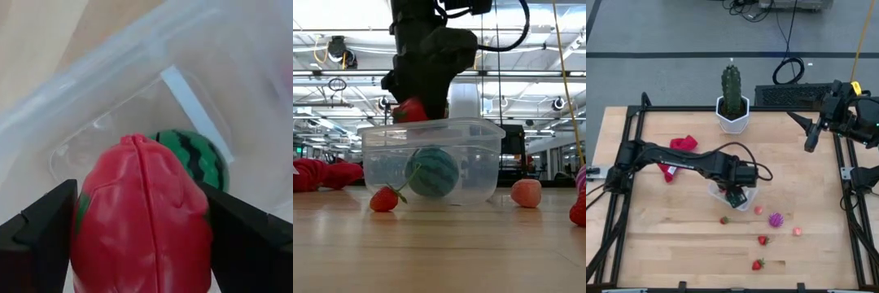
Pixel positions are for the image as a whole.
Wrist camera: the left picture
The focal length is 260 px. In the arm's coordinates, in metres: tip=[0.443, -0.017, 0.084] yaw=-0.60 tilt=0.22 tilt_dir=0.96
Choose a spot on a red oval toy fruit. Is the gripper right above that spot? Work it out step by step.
Red oval toy fruit: at (141, 215)
Where the gripper would land: (138, 195)
Error right in the picture ≈ -0.002 m
Error up in the picture ≈ 0.003 m
Picture right, in the arm's axes = (cos(yaw), sin(yaw)) = (cos(-0.60), sin(-0.60)) = (0.825, -0.565)
Picture up, in the arm's axes = (-sin(yaw), cos(yaw)) = (0.565, 0.825)
Move = error right × picture right + error up × picture up = -0.002 × (0.825, -0.565) + 0.003 × (0.565, 0.825) = (0.000, 0.004) m
New position = tip + move = (0.443, -0.017) + (0.000, 0.004) = (0.443, -0.013) m
Length of the move = √(0.000² + 0.004²) = 0.004 m
Lined up (within 0.02 m)? 0.004 < 0.02, so yes
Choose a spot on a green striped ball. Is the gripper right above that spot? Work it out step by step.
Green striped ball: at (194, 155)
Where the gripper would land: (138, 195)
Error right in the picture ≈ 0.034 m
Error up in the picture ≈ 0.010 m
Picture right, in the arm's axes = (cos(yaw), sin(yaw)) = (cos(-0.60), sin(-0.60)) = (0.825, -0.565)
Picture up, in the arm's axes = (-sin(yaw), cos(yaw)) = (0.565, 0.825)
Move = error right × picture right + error up × picture up = 0.034 × (0.825, -0.565) + 0.010 × (0.565, 0.825) = (0.034, -0.011) m
New position = tip + move = (0.443, -0.017) + (0.034, -0.011) = (0.477, -0.028) m
Length of the move = √(0.034² + (-0.011)²) = 0.036 m
Lined up (within 0.02 m)? 0.036 ≥ 0.02, so no
